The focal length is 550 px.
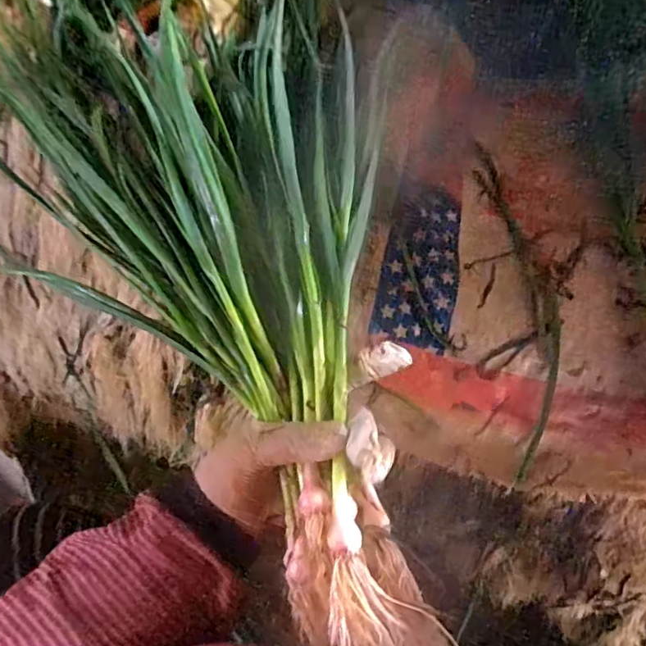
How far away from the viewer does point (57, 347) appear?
670 millimetres

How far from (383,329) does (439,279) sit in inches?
2.62

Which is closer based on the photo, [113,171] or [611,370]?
[113,171]

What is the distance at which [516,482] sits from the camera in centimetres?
46.9

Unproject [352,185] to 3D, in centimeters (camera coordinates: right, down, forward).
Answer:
(2.0, -9.5, 40.1)

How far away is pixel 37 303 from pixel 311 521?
473mm

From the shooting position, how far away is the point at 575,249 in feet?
1.748

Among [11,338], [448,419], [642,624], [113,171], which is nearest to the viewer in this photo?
[113,171]

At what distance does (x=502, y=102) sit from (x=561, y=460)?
39.1cm

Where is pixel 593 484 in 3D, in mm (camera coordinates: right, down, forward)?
(224, 136, 452)

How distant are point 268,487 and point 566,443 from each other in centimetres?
28.2

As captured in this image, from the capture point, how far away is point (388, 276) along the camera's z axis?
1.635ft

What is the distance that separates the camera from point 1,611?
12.18 inches

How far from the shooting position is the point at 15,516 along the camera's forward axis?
83.6cm

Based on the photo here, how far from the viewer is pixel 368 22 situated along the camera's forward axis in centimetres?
57.0

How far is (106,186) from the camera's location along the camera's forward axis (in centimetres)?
39.4

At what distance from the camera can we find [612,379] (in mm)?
483

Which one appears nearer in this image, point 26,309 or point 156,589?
point 156,589

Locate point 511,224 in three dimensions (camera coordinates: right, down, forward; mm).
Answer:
(178, -91, 538)

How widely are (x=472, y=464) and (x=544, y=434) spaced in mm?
67

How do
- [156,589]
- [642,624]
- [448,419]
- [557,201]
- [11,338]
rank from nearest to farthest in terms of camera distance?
[156,589], [448,419], [557,201], [642,624], [11,338]

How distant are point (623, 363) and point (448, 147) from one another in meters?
0.261

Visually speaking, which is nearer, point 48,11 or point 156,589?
point 156,589
